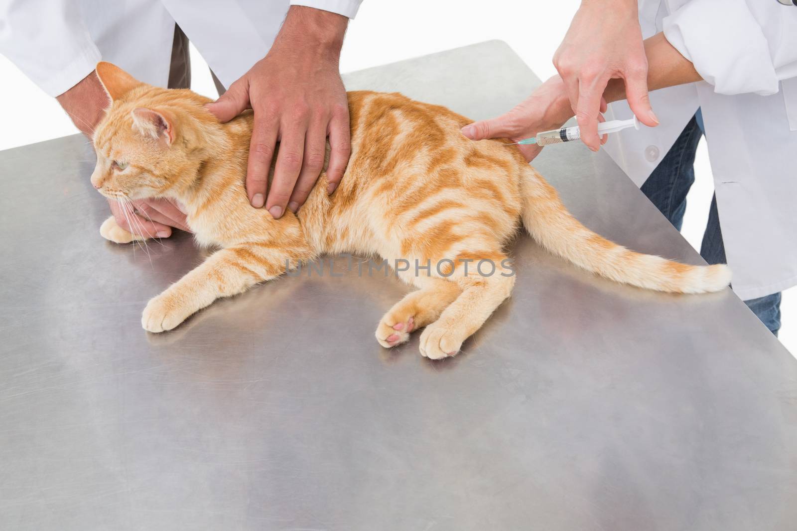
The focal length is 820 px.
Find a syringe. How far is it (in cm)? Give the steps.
Location: (576, 132)
Opposite edges: (505, 145), (637, 121)
Size in pixels = √((637 − 505)² + (145 − 121)²) = 134 px
Physical size ≈ 10.5 cm
Distance = focal length × physical size ÷ size in pixels = 820 × 10.5 ÷ 134 = 64.3 cm
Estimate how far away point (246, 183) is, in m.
0.655
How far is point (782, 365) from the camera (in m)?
0.535
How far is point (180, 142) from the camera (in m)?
0.623
